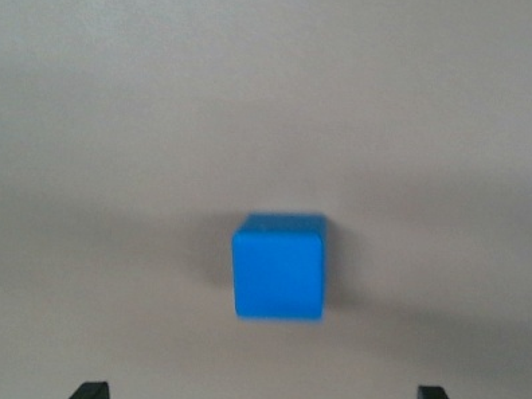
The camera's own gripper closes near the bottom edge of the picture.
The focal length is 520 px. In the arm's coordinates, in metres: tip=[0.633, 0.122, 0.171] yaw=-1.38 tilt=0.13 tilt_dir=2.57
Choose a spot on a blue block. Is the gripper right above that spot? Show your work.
Blue block: at (280, 266)
Where the gripper would land: (300, 275)
Offset right in the picture ≈ -0.010 m
Offset up in the picture ≈ 0.004 m
Picture right, in the arm's axes = (cos(yaw), sin(yaw)) = (cos(-1.38), sin(-1.38)) = (0.190, -0.982)
Picture up, in the arm's axes = (-sin(yaw), cos(yaw)) = (0.982, 0.190)
Move = offset right × picture right + offset up × picture up = -0.010 × (0.190, -0.982) + 0.004 × (0.982, 0.190) = (0.002, 0.011) m
Target = tip + move = (0.633, 0.122) + (0.002, 0.011) = (0.635, 0.133) m
Distance to move = √(0.002² + 0.011²) = 0.011 m
Lined up (within 0.02 m)? 0.011 < 0.02, so yes
